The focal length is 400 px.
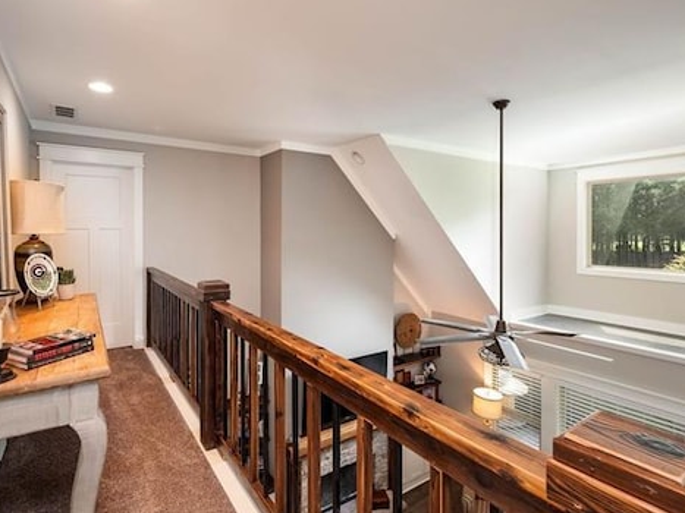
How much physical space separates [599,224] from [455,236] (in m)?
2.11

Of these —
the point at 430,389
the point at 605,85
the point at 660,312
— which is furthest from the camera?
the point at 430,389

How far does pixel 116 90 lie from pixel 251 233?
7.41 ft

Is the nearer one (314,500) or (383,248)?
(314,500)

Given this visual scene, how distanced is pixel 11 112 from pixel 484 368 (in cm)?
632

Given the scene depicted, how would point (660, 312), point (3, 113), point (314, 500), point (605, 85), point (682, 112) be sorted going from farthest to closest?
point (660, 312), point (682, 112), point (605, 85), point (3, 113), point (314, 500)

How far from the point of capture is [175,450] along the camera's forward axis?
2081mm

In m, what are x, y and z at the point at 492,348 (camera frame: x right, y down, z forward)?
(1.13, 0.70, 3.14)

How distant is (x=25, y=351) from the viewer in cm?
133

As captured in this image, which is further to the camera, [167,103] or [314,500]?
[167,103]

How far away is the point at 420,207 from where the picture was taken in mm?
4451

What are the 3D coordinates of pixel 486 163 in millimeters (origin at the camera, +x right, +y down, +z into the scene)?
(1670, -1098, 4791)

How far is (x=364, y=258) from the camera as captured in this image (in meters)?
5.24

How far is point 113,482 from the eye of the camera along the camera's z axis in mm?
1817

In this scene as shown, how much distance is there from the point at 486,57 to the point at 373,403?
224 centimetres

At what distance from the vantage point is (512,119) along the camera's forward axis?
11.7ft

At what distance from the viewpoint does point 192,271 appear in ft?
14.5

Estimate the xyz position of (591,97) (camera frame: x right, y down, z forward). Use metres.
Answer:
(1.84, -1.18, 3.07)

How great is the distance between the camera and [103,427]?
133cm

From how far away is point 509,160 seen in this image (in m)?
4.97

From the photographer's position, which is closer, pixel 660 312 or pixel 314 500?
pixel 314 500

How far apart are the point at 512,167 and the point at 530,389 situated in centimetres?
296

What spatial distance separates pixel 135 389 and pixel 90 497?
5.40ft
